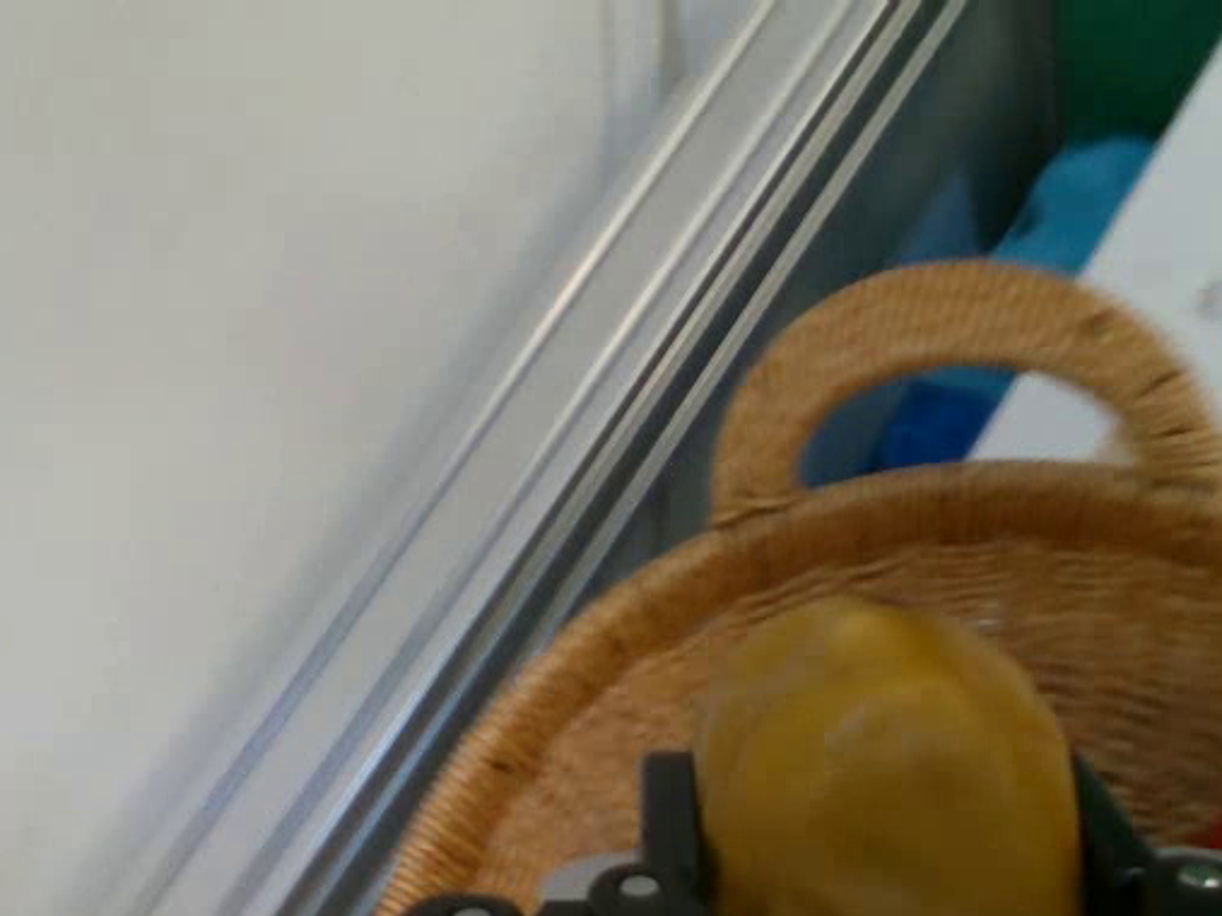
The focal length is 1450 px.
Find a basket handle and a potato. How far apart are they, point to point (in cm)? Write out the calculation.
Basket handle: pixel (965, 324), depth ≈ 30.0 cm
Potato: pixel (895, 832), depth ≈ 14.5 cm
Difference in the image plane ≈ 9.0 cm
Depth difference = 30.0 - 14.5 = 15.5 cm
Distance = sqrt(difference in the image plane^2 + depth difference^2) = sqrt(9.0^2 + 15.5^2) = 17.9 cm
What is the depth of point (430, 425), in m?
0.541
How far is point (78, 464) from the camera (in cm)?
44.1
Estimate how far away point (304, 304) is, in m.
0.481
